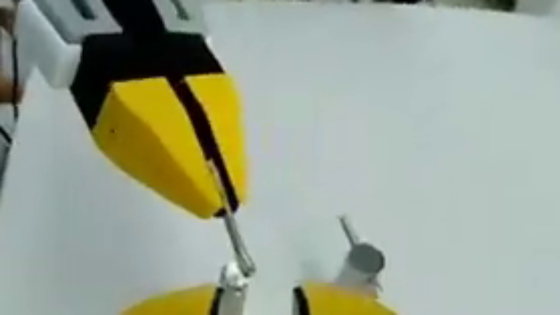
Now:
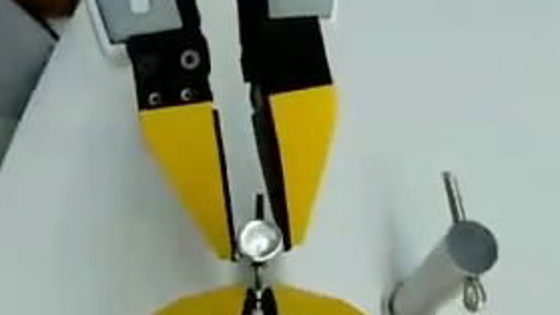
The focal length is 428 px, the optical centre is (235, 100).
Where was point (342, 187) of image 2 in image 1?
[264, 237]
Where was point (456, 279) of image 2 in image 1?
[360, 282]
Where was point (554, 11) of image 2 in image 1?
[423, 69]
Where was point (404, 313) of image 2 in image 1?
out of view
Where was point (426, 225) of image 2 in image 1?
[333, 256]
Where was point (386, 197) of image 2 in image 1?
[299, 240]
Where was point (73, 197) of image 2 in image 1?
[57, 271]
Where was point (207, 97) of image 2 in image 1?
moved
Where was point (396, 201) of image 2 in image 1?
[307, 242]
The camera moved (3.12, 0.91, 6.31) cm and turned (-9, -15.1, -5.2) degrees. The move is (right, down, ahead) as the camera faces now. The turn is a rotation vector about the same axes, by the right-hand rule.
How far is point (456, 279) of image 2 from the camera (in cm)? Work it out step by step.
Same point in image 1: (360, 282)
Lens distortion: too large to triangulate
Depth ≈ 11.0 cm
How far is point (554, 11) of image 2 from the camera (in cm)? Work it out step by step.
Same point in image 1: (423, 69)
Lens distortion: too large to triangulate
Depth ≈ 33.3 cm
